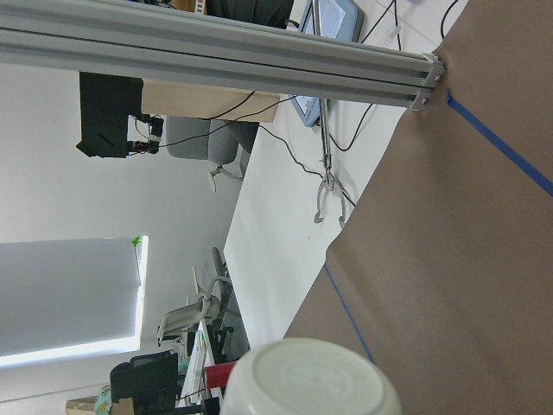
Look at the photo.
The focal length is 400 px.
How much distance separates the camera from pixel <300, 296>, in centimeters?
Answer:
111.2 centimeters
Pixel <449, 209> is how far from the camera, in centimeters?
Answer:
50.7 centimeters
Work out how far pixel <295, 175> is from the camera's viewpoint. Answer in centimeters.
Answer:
112.6 centimeters
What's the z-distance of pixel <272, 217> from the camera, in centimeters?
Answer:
126.9 centimeters
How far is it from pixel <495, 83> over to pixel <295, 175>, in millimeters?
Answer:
709 millimeters
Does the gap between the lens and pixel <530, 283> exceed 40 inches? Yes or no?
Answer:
No
